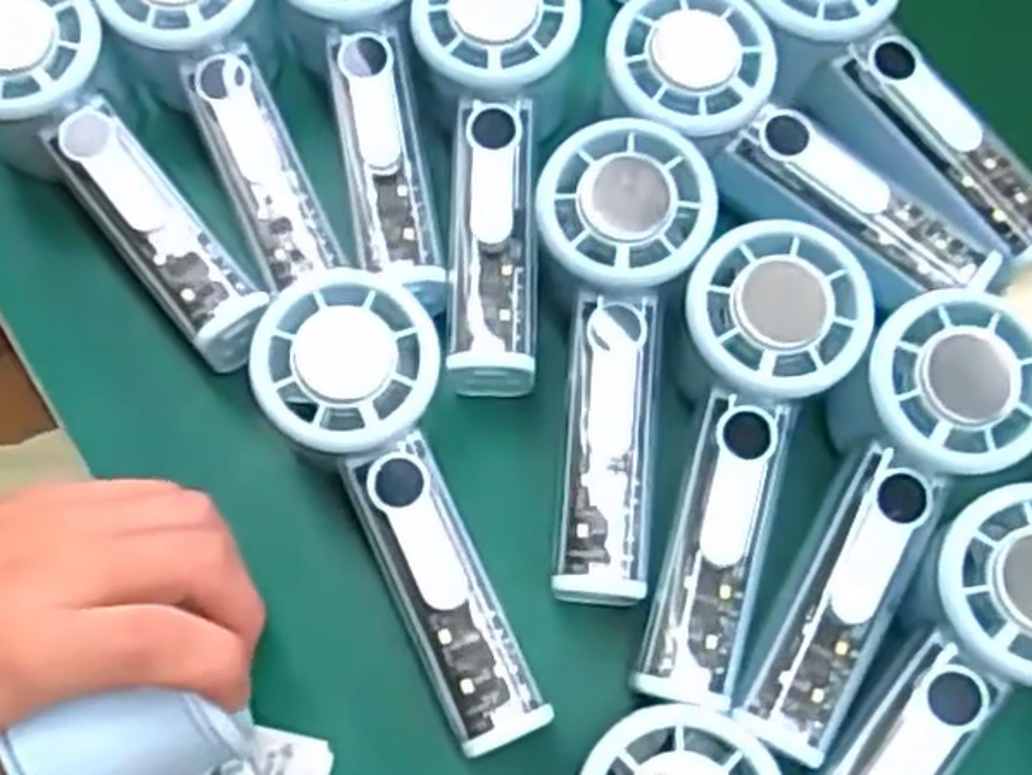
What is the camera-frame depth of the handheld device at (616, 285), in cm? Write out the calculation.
Edge pixels: (647, 121), (559, 600)
Physical size parallel to the image plane ≈ 15.9 cm
Size in the image = √((647 − 559)² + (600 − 121)²) = 487 px
Focal length ≈ 1110 px
Depth = focal length × physical size ÷ size in the image = 1110 × 15.9 ÷ 487 = 36.2 cm
